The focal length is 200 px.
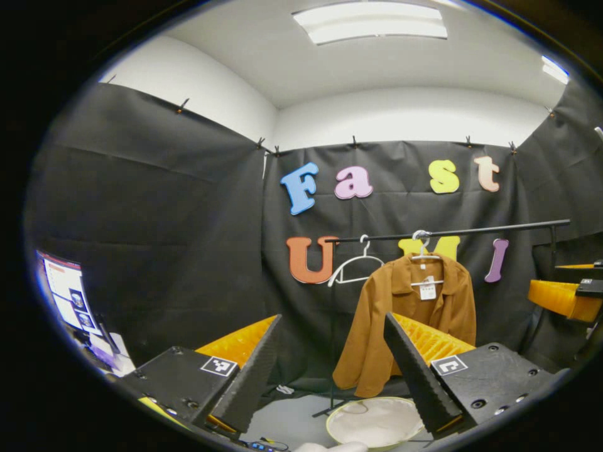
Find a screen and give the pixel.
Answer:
(68, 295)

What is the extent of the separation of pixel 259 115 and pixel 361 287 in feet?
6.651

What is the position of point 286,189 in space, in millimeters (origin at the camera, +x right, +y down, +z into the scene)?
(-100, -254, 1235)

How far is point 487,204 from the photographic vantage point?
0.739 metres

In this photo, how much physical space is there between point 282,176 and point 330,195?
1.196 feet

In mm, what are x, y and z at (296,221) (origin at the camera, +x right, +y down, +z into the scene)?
(-32, -31, 1167)

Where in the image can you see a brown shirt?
[406, 310]

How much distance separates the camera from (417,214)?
2.994 feet

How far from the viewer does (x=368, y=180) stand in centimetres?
105.0

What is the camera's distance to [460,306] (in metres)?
0.432

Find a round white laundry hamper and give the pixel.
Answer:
(375, 422)

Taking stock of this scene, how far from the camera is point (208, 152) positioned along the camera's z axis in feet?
3.006

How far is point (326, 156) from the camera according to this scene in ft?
3.858

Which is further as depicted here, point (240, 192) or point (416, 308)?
point (240, 192)

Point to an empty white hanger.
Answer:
(353, 263)

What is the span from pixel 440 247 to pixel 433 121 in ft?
4.487

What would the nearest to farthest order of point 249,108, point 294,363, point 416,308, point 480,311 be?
1. point 416,308
2. point 480,311
3. point 294,363
4. point 249,108

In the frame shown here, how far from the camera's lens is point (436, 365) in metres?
0.058

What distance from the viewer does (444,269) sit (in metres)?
0.480

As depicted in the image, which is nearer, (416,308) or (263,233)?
(416,308)

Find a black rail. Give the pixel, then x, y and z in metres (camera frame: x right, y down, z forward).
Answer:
(457, 231), at (0.419, 0.015, 0.424)

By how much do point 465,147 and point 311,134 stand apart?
136.2 centimetres
